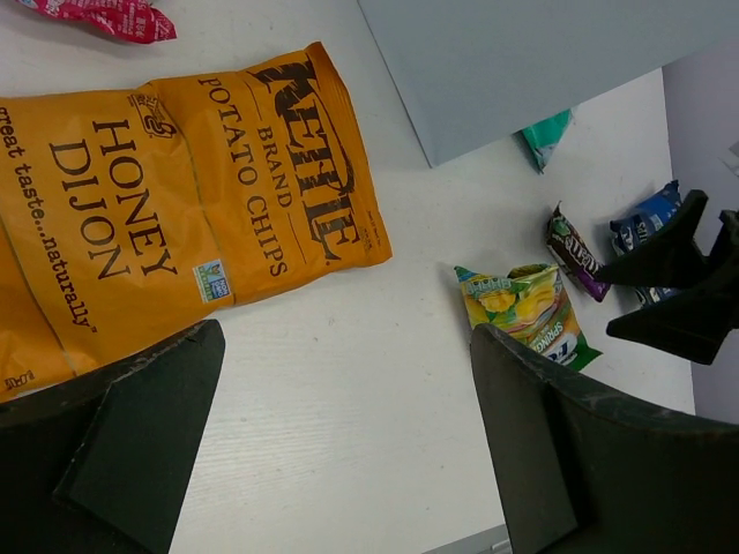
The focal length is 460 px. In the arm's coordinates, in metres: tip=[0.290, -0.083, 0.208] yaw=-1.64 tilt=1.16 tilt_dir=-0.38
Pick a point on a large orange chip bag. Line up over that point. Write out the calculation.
Large orange chip bag: pixel (165, 202)
Where the gripper would land: (193, 346)
Gap right in the picture ≈ -0.034 m
Gap up in the picture ≈ 0.081 m
Picture right, in the arm's axes = (cos(yaw), sin(yaw)) = (cos(-1.64), sin(-1.64)) = (-0.069, -0.998)
Picture up, in the arm's axes = (-sin(yaw), cos(yaw)) = (0.998, -0.069)
Move = gap right × picture right + gap up × picture up = -0.034 × (-0.069, -0.998) + 0.081 × (0.998, -0.069) = (0.083, 0.028) m
Goal = tip + move = (0.290, -0.083) + (0.083, 0.028) = (0.373, -0.055) m
Length of the move = √(0.083² + 0.028²) = 0.088 m
Lined up before the move (within 0.02 m)? 0.088 ≥ 0.02, so no
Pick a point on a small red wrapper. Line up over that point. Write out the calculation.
Small red wrapper: pixel (129, 20)
Where the gripper would land: (193, 346)
Gap right in the picture ≈ -0.062 m
Gap up in the picture ≈ 0.195 m
Picture right, in the arm's axes = (cos(yaw), sin(yaw)) = (cos(-1.64), sin(-1.64)) = (-0.069, -0.998)
Picture up, in the arm's axes = (-sin(yaw), cos(yaw)) = (0.998, -0.069)
Move = gap right × picture right + gap up × picture up = -0.062 × (-0.069, -0.998) + 0.195 × (0.998, -0.069) = (0.199, 0.048) m
Goal = tip + move = (0.290, -0.083) + (0.199, 0.048) = (0.489, -0.035) m
Length of the move = √(0.199² + 0.048²) = 0.205 m
Lined up before the move (within 0.02 m)? 0.205 ≥ 0.02, so no
